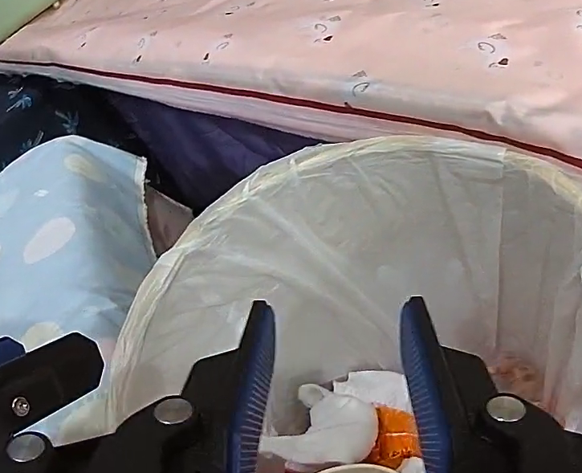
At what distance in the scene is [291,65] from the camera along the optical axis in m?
0.31

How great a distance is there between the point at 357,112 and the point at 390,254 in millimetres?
97

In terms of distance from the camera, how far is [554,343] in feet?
0.82

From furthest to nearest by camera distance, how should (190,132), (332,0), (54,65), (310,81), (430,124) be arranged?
(190,132), (54,65), (332,0), (310,81), (430,124)

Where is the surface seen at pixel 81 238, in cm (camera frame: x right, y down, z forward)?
(-15.5, 0.4, 34.6)

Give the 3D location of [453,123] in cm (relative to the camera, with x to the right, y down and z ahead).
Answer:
(8.3, -5.7, 24.1)

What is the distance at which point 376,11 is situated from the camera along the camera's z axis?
33.3cm

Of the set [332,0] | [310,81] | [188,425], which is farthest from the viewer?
[332,0]

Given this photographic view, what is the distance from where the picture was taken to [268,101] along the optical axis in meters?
0.33

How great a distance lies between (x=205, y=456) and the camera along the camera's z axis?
7.3 cm

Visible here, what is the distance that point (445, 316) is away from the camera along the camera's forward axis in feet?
1.13

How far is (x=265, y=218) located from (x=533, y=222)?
5.90 inches

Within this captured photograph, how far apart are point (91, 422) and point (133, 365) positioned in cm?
4.0

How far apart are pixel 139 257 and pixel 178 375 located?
0.511ft

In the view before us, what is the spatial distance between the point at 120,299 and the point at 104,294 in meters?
0.01

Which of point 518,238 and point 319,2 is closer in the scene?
point 518,238

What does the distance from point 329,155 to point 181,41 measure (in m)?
0.20

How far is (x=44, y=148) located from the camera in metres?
0.48

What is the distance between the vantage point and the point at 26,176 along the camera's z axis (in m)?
0.45

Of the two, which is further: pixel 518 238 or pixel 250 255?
pixel 250 255

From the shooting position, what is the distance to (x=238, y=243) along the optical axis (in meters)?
0.29

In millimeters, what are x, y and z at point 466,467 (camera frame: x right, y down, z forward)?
(27, 38, 71)

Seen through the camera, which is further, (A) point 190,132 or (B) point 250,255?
(A) point 190,132
